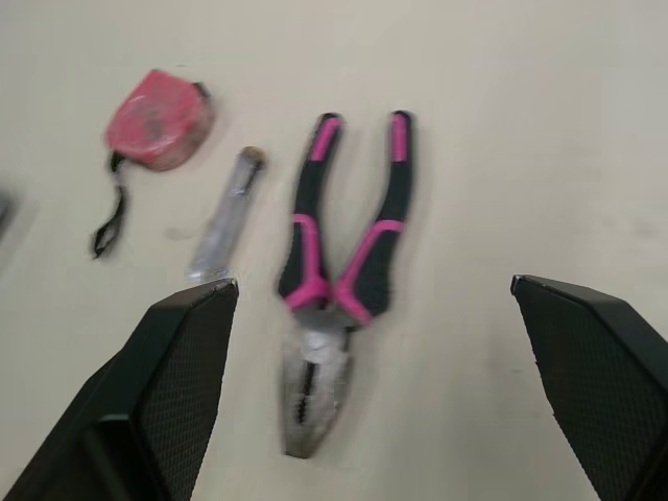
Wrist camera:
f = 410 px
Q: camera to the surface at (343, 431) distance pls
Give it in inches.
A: 6.2 inches.
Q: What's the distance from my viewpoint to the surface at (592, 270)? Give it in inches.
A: 6.2 inches.
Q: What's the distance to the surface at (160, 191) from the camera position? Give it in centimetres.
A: 23.8 centimetres.
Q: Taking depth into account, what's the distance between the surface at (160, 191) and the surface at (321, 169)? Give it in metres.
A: 0.103 metres.
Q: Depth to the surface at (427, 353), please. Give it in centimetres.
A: 16.2 centimetres.
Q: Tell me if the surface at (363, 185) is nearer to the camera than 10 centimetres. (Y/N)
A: N.
